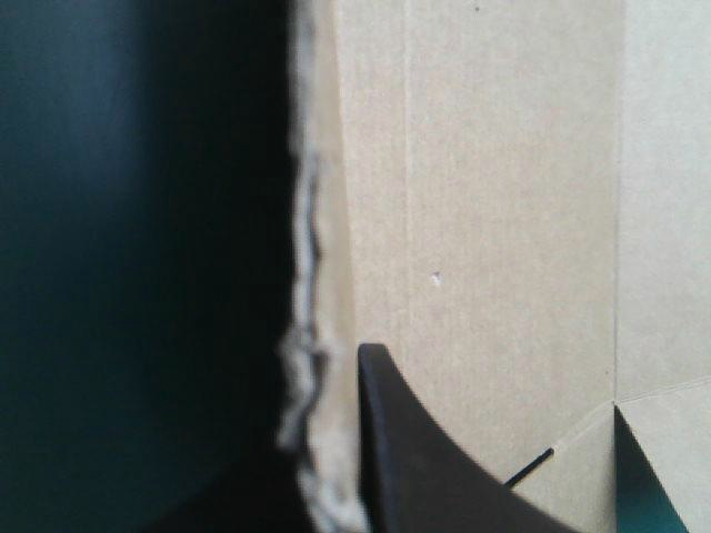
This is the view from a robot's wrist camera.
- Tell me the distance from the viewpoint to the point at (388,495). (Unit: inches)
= 2.6
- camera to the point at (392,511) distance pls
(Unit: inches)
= 2.4
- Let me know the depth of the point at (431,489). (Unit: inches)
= 2.6
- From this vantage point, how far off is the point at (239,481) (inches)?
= 2.7
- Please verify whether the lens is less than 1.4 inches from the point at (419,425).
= No.
